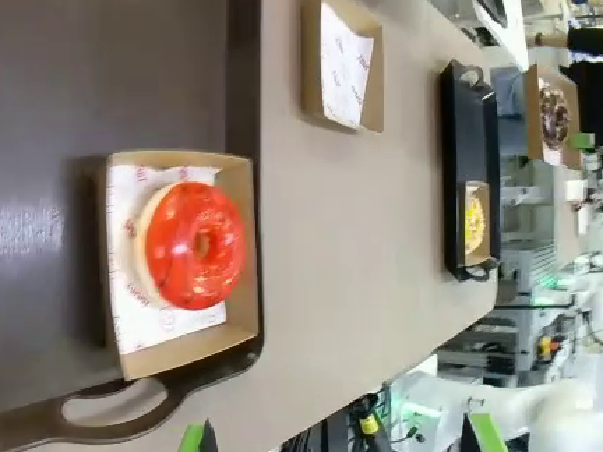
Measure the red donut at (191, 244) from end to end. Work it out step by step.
Real span ≈ 9.1 cm
Endpoints: (195, 182), (195, 310)
Apparent span = 310 - 182 = 128 px
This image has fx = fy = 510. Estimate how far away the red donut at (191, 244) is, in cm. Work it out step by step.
Distance from the camera = focal length · real span / apparent span = 510 · 9.1 / 128 = 36.3 cm
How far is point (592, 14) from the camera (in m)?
3.881
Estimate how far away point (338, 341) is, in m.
0.577
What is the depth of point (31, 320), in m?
0.274
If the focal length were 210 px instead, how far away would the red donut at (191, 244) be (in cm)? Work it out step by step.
Distance from the camera = focal length · real span / apparent span = 210 · 9.1 / 128 = 14.9 cm
